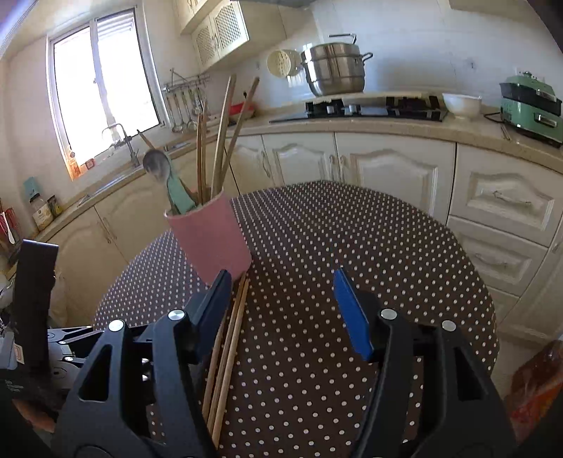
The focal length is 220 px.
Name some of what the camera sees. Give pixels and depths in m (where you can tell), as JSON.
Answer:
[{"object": "steel pot", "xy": [334, 70], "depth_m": 0.742}, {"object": "loose chopsticks", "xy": [232, 346], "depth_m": 0.179}, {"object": "green appliance", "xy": [531, 106]}, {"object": "white bowl", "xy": [461, 104]}]

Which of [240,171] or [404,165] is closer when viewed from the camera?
[404,165]

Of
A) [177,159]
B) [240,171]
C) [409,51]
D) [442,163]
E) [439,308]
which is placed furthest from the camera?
[240,171]

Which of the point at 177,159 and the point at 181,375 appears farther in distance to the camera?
the point at 177,159

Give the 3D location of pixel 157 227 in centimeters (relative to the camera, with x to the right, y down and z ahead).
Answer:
(-71.2, 5.7, 108.9)

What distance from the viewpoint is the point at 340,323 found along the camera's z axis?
18.2 cm

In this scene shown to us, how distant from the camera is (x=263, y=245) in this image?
316 millimetres

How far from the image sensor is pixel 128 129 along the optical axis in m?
1.315

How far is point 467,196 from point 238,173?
1.188 m

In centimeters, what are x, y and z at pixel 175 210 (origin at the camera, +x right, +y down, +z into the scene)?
(-13.5, -0.8, 25.0)

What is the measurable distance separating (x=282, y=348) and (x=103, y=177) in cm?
173.6

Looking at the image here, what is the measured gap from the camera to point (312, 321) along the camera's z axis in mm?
192

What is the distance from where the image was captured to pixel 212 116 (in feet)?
5.157

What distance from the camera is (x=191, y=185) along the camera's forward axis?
3.887ft

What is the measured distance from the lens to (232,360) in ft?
0.547

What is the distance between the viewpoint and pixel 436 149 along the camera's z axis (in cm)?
45.1

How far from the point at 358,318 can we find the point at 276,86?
1709mm

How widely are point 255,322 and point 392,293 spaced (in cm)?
14.5
